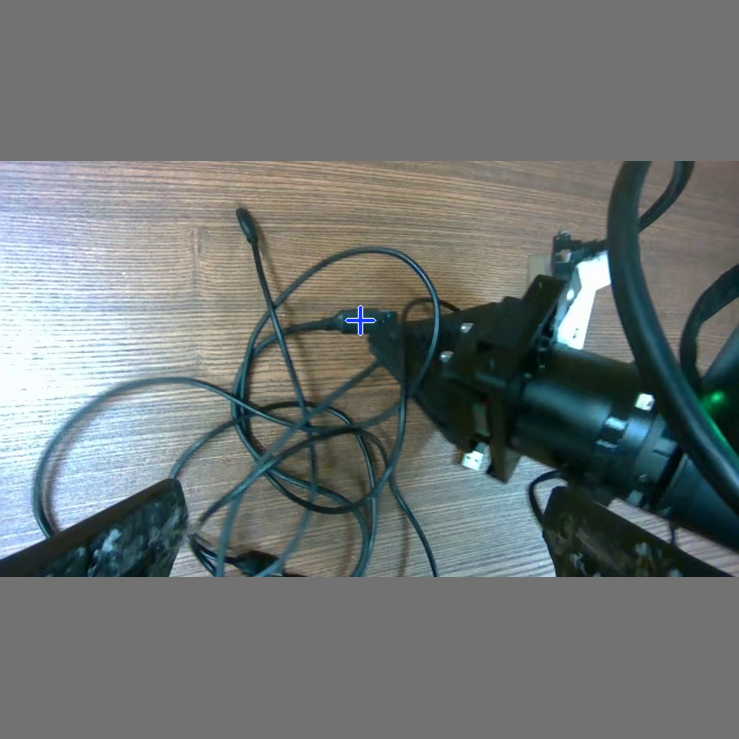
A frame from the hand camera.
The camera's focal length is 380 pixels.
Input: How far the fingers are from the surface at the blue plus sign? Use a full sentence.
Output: From the fingertips, the distance to the surface at the blue plus sign comes to 0.157 metres.
